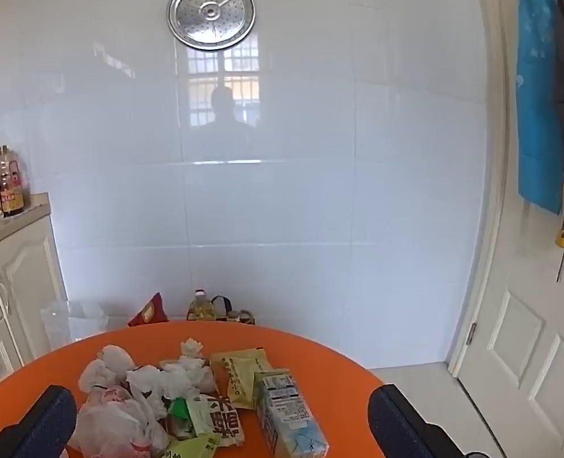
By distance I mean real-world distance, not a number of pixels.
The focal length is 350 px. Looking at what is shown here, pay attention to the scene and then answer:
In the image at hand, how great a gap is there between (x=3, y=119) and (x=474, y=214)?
1.968 meters

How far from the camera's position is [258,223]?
1.283 metres

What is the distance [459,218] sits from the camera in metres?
1.374

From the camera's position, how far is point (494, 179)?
1.257 metres

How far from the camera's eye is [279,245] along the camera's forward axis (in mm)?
1316

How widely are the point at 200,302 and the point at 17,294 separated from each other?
671 mm

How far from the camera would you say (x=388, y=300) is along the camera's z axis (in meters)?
1.439

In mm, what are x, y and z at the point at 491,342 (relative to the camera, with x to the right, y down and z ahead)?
(913, 425, 1249)

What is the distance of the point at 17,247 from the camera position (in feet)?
3.021

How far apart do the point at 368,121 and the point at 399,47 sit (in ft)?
1.105

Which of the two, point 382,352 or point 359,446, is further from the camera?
point 382,352

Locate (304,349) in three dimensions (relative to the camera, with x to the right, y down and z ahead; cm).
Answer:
(3.6, 17.5, 49.5)

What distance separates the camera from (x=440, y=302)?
1479 millimetres

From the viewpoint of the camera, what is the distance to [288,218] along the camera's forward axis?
129.2 cm

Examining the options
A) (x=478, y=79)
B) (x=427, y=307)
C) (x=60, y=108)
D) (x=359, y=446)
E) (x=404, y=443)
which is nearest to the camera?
(x=404, y=443)

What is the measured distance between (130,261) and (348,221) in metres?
0.844

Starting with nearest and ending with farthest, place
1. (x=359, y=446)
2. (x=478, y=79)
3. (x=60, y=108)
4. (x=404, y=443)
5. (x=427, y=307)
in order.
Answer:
(x=404, y=443), (x=359, y=446), (x=60, y=108), (x=478, y=79), (x=427, y=307)

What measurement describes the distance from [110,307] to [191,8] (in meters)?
1.206

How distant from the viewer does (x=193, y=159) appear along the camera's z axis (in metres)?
1.191

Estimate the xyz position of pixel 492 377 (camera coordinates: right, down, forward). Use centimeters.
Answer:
(91.7, 56.0, 118.9)

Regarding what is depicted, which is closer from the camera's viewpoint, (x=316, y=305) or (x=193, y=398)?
(x=193, y=398)

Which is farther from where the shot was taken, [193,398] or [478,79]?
[478,79]

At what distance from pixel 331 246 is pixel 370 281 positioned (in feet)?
0.755
